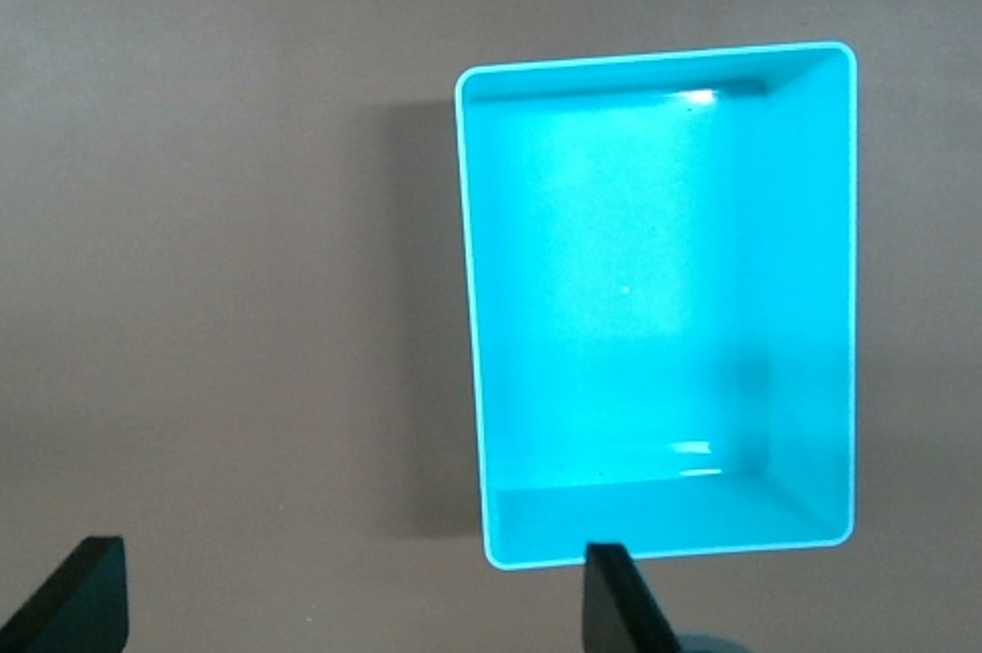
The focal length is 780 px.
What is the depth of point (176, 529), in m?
0.611
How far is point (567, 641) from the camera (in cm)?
62.3
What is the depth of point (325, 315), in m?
0.588
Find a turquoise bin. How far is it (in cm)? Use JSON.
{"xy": [662, 200], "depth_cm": 57.5}
